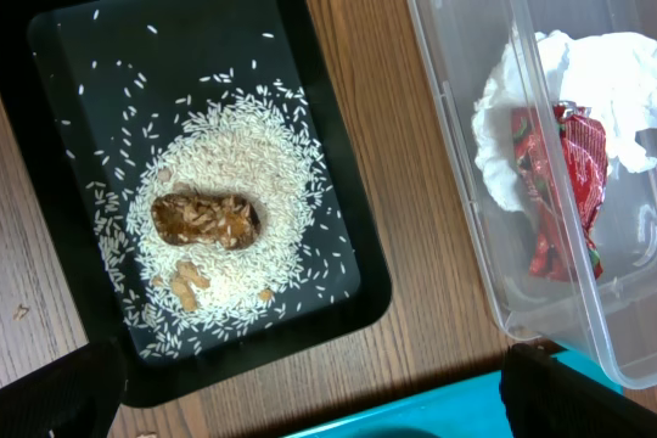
The forward distance from the fingertips along the tool axis to the white napkin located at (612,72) is 24 cm.
The straight-line distance between the gripper tips and the shallow black rectangular plastic tray located at (163,378) is 21 cm.
Measured left/right from the fingertips, the white napkin sits 22 cm right.
The separation between the fingertips and the red foil wrapper measures 26 cm.
